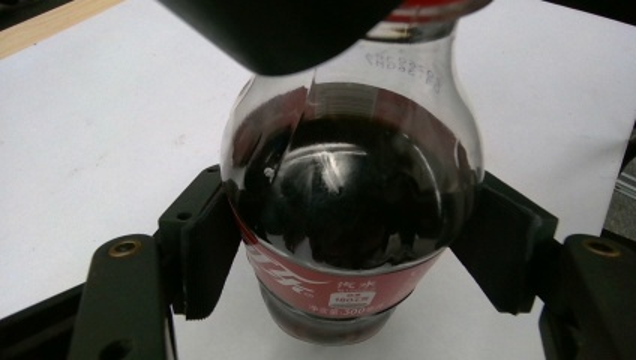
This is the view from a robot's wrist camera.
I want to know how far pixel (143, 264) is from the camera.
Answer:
6.4 cm.
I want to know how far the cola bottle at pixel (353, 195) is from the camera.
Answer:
6.6 cm.
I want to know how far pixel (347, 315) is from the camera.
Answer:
9.0 cm.
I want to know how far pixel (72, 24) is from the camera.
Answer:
36.8 cm.
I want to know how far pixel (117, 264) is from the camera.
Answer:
6.4 cm.
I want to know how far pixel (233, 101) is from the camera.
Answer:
27.4 cm.
